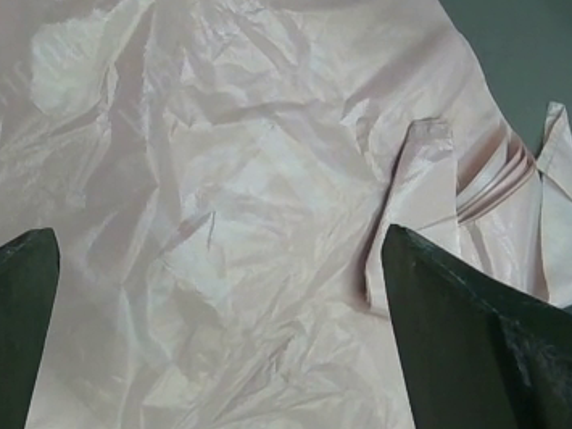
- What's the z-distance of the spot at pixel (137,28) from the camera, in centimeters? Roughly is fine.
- 25cm
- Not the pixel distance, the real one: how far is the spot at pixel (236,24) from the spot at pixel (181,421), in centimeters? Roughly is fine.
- 17cm
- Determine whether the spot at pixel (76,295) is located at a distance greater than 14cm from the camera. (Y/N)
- Y
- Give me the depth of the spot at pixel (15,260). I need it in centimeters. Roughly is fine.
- 12cm
